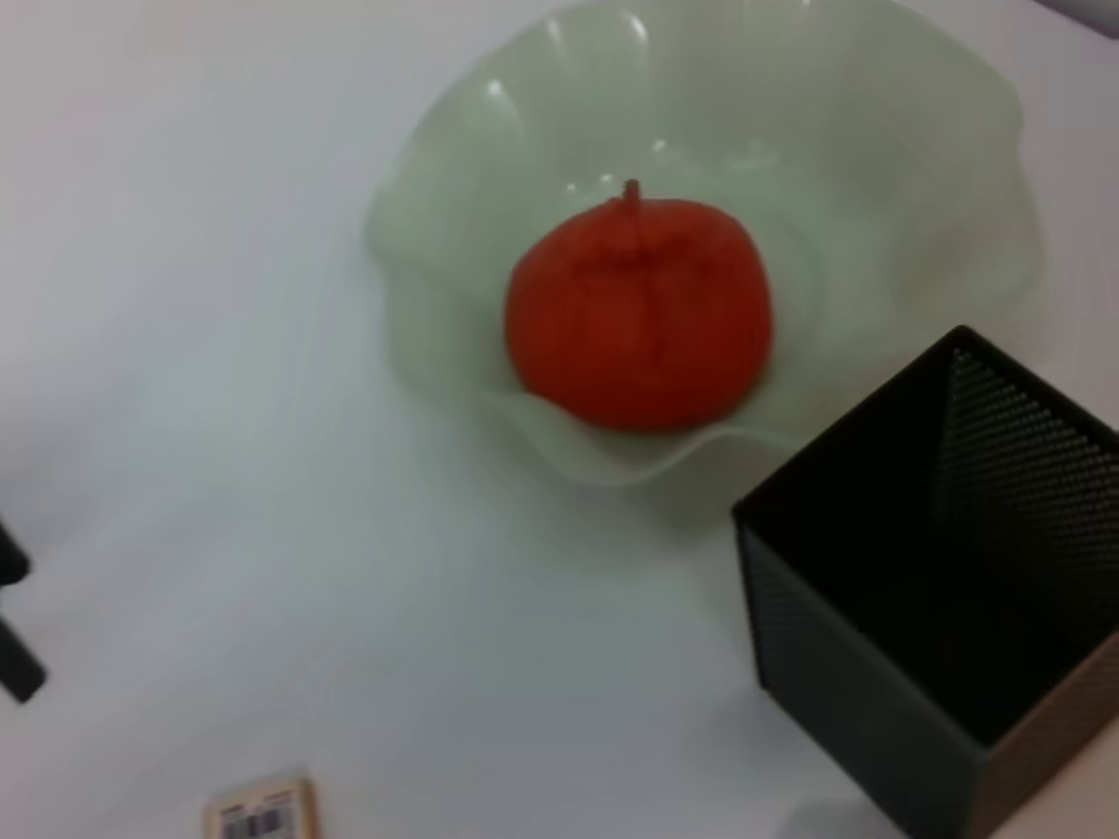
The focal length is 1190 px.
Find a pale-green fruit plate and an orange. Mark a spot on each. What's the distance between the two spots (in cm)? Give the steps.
Pale-green fruit plate: at (883, 117), depth ≈ 41.9 cm
Orange: at (641, 316), depth ≈ 37.8 cm
Gap in the image plane ≈ 11.4 cm
Depth gap = 41.9 - 37.8 = 4.1 cm
Straight-line distance = √(gap in the image plane² + depth gap²) = √(11.4² + 4.1²) = 12.1 cm
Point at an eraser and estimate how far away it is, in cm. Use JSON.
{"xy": [263, 828], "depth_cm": 35.3}
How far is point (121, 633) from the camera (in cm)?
41.4
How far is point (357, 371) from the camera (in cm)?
45.7
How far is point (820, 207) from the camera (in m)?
0.440
